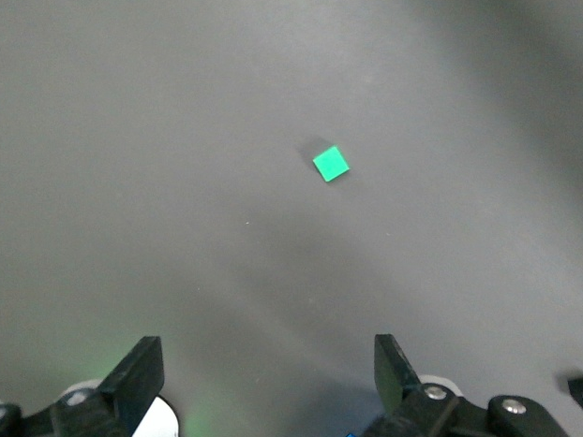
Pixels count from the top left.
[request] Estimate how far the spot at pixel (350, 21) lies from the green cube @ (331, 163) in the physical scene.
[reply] Around 7.3 inches
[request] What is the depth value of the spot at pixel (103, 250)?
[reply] Around 23.7 inches
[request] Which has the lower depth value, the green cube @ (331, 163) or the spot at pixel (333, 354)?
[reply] The green cube @ (331, 163)
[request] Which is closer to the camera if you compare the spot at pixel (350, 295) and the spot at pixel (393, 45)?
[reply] The spot at pixel (393, 45)
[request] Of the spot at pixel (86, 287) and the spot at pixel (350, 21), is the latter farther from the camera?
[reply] No
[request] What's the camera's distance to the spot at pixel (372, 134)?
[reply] Around 19.9 inches
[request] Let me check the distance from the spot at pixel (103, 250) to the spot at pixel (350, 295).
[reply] Around 16.2 inches
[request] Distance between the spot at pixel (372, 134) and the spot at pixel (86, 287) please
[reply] Around 21.1 inches
